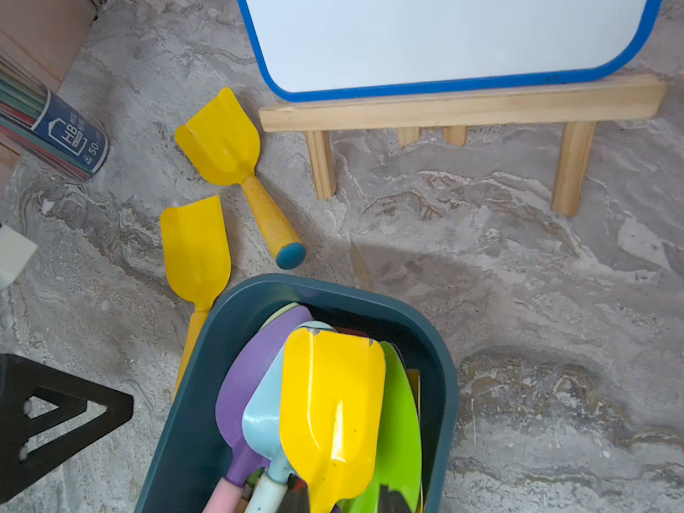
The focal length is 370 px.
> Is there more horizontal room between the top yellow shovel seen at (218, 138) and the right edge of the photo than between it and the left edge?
Yes.
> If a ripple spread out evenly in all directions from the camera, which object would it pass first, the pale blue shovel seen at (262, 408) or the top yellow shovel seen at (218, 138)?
The pale blue shovel.
